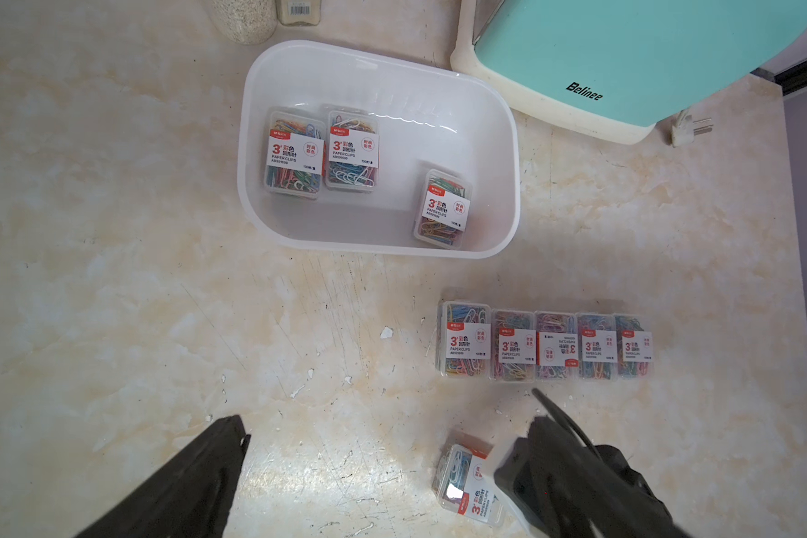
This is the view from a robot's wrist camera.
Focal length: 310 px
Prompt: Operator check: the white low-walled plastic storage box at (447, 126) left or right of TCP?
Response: Going by the photo, right.

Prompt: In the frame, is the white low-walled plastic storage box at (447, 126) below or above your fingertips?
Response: The white low-walled plastic storage box at (447, 126) appears above the fingertips in the frame.

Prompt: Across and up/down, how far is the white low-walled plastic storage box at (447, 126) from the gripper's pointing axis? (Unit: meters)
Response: The gripper should go 0.076 m right and 0.062 m up.

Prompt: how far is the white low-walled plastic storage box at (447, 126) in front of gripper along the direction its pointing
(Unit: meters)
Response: 0.304 m or so.

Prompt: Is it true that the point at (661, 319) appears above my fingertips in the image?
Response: Yes.

